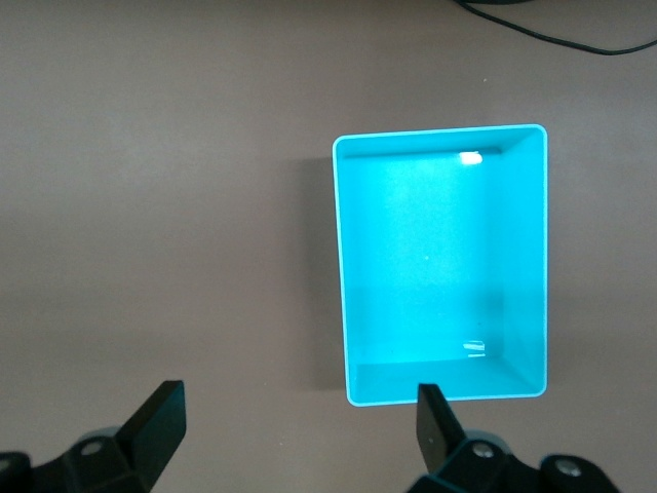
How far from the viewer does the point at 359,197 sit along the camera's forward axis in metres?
0.542

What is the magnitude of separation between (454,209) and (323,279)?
0.204 meters

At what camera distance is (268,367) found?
1.889 feet

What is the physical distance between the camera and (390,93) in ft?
1.735

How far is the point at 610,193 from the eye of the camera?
53.7 cm

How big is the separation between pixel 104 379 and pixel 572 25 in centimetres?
81.6

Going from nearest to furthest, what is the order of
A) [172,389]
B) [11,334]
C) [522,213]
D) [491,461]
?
[491,461] < [172,389] < [522,213] < [11,334]

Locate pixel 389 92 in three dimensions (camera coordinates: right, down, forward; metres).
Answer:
(0.078, -0.207, 0.529)

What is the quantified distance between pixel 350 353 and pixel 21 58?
59.3cm

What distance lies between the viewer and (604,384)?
1.863ft

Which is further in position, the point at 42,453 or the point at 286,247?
the point at 42,453

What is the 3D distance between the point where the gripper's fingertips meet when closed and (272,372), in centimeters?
43.7

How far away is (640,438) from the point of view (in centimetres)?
57.5

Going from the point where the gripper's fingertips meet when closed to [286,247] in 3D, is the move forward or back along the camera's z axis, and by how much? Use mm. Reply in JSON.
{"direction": "forward", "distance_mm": 391}

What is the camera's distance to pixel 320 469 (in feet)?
1.945

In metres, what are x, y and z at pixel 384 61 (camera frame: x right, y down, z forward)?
(0.071, -0.248, 0.524)

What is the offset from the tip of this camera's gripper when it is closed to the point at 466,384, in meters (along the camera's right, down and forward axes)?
(0.178, 0.109, 0.324)

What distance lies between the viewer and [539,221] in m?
0.434

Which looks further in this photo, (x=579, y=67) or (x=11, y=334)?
(x=11, y=334)

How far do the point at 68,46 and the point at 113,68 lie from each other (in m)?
0.066

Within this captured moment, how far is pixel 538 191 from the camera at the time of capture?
0.433m

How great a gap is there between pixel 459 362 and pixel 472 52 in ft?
1.378

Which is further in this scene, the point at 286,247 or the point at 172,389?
the point at 286,247

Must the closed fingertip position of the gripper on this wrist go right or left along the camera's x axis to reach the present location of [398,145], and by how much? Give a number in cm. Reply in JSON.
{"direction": "right", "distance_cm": 9.2}

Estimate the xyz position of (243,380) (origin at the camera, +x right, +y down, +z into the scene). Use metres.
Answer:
(-0.127, 0.193, 0.579)

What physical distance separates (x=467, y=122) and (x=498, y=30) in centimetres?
12.4

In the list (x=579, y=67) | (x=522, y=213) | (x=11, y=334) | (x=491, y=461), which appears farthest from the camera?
(x=11, y=334)
